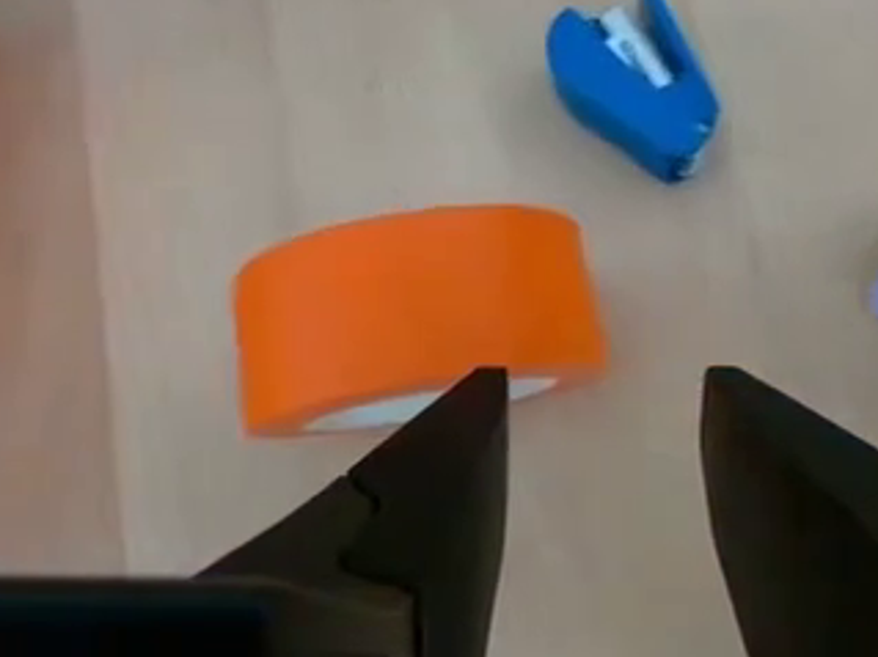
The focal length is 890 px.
Question: Sweeping your eyes across this photo in one direction, from which side, left or right, should you start so that the orange tape roll is seen before the blue stapler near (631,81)?
(A) left (B) right
Answer: (A)

Question: Picture a shutter sliding down over the image from the top. Which gets covered first: the orange tape roll or the blue stapler?
(A) the blue stapler (B) the orange tape roll
Answer: (A)

Question: If the photo is rotated 180 degrees, on which side of the orange tape roll does the blue stapler appear, left or right?
(A) right (B) left
Answer: (B)

Question: Counting pixel rows from the top of the image, which of the orange tape roll or the blue stapler has the lower row index?
(A) the orange tape roll (B) the blue stapler
Answer: (B)

